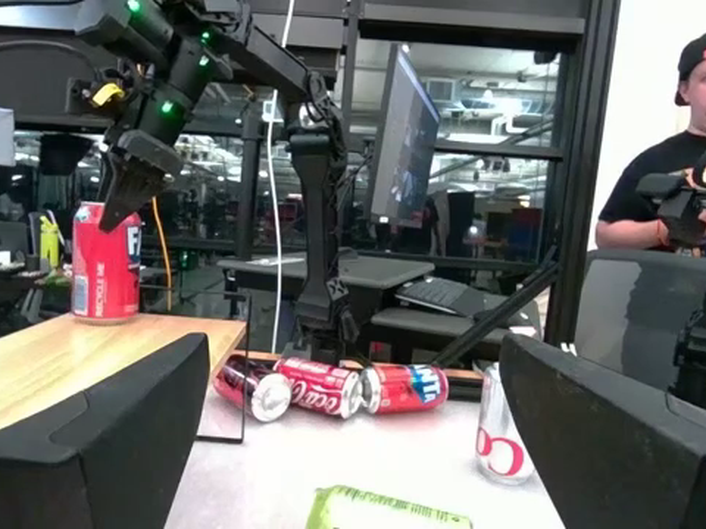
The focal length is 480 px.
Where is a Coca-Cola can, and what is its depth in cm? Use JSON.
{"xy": [505, 463], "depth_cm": 51.3}
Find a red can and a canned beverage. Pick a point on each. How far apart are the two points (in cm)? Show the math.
Red can: at (106, 252), depth ≈ 47.9 cm
Canned beverage: at (325, 384), depth ≈ 64.7 cm
Gap in the image plane ≈ 28.6 cm
Depth gap = 64.7 - 47.9 = 16.8 cm
Total distance = √(gap in the image plane² + depth gap²) = √(28.6² + 16.8²) = 33.2 cm
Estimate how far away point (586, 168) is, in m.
0.70
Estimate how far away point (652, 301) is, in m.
1.15
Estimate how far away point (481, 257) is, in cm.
351.2
